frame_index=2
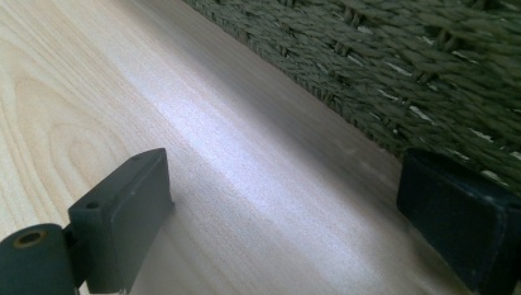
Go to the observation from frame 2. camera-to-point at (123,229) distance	6.4 cm
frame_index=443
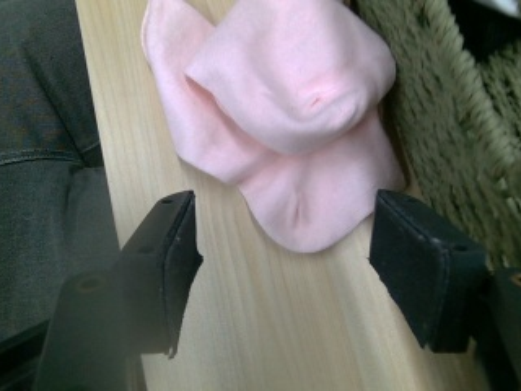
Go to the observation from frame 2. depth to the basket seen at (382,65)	8.8 cm
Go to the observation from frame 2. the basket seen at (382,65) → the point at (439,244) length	5.5 cm
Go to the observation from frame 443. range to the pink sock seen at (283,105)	16.4 cm
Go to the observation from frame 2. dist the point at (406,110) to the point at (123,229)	9.1 cm
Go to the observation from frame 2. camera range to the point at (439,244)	7.3 cm
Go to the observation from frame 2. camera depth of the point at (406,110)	9.2 cm
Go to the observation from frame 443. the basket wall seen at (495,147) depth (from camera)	9.9 cm
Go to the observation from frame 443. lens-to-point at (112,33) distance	21.9 cm
